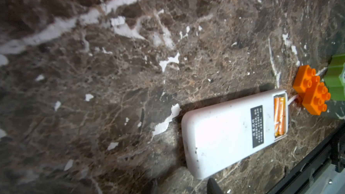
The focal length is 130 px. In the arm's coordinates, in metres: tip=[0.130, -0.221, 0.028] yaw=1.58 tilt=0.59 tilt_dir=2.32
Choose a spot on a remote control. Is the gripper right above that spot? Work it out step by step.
Remote control: pixel (230, 135)
Where the gripper would land: (169, 172)
Error right in the picture ≈ 0.049 m
Error up in the picture ≈ 0.029 m
Picture right, in the arm's axes = (cos(yaw), sin(yaw)) = (cos(1.58), sin(1.58)) = (-0.009, 1.000)
Picture up, in the arm's axes = (-sin(yaw), cos(yaw)) = (-1.000, -0.009)
Move = error right × picture right + error up × picture up = 0.049 × (-0.009, 1.000) + 0.029 × (-1.000, -0.009) = (-0.029, 0.049) m
Goal = tip + move = (0.130, -0.221) + (-0.029, 0.049) = (0.101, -0.172) m
Distance to move = √((-0.029)² + 0.049²) = 0.057 m
Lined up (within 0.02 m)? 0.057 ≥ 0.02, so no
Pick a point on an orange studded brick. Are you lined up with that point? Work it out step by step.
Orange studded brick: pixel (312, 90)
Where the gripper would land: (169, 172)
Error right in the picture ≈ 0.194 m
Error up in the picture ≈ 0.067 m
Picture right, in the arm's axes = (cos(yaw), sin(yaw)) = (cos(1.58), sin(1.58)) = (-0.009, 1.000)
Picture up, in the arm's axes = (-sin(yaw), cos(yaw)) = (-1.000, -0.009)
Move = error right × picture right + error up × picture up = 0.194 × (-0.009, 1.000) + 0.067 × (-1.000, -0.009) = (-0.069, 0.193) m
Goal = tip + move = (0.130, -0.221) + (-0.069, 0.193) = (0.061, -0.028) m
Distance to move = √((-0.069)² + 0.193²) = 0.205 m
Lined up (within 0.02 m)? 0.205 ≥ 0.02, so no
